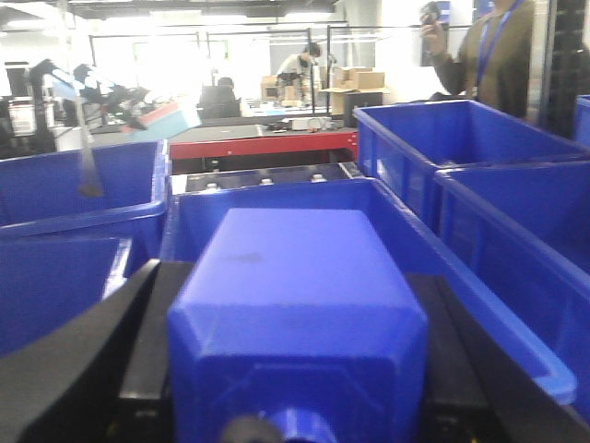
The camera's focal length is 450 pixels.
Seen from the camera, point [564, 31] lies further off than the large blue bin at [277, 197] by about 0.245 meters.
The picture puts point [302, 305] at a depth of 0.075 meters.
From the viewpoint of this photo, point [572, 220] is 0.806 meters away.
